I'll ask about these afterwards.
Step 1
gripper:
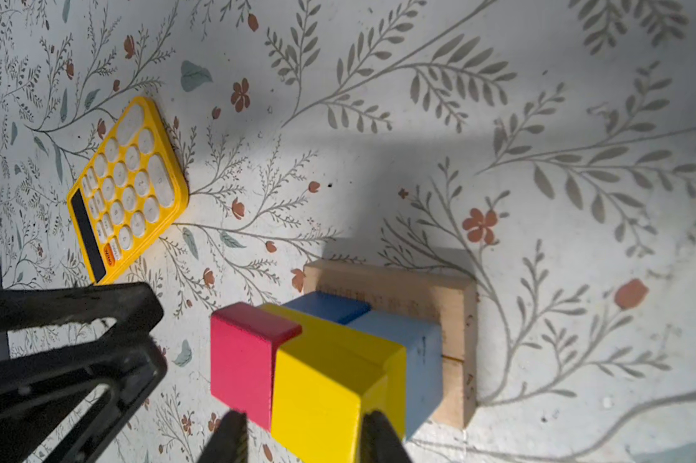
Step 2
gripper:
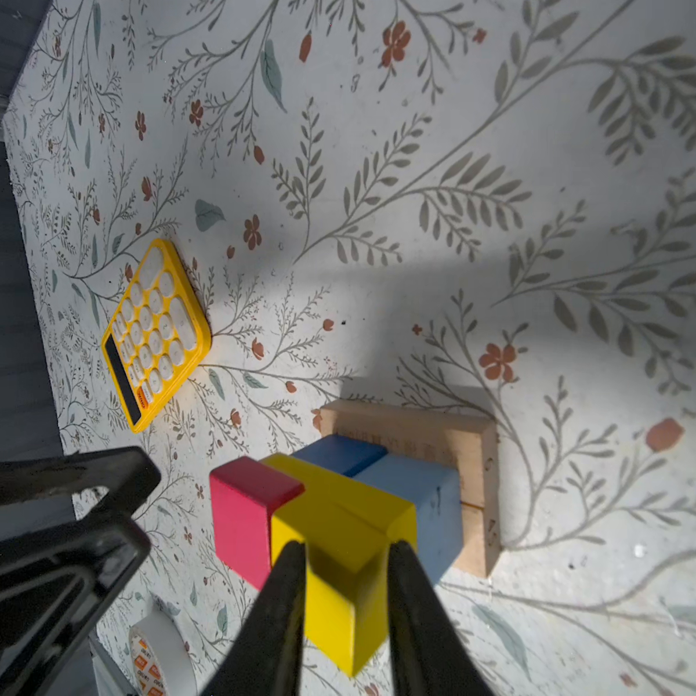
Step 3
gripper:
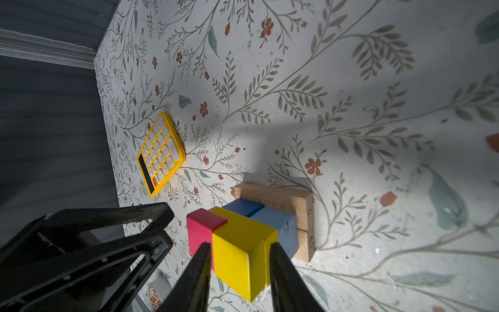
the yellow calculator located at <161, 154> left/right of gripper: left
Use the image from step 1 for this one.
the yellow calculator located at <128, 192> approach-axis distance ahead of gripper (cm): 20.7
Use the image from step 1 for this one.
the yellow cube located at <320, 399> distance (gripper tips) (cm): 2.1
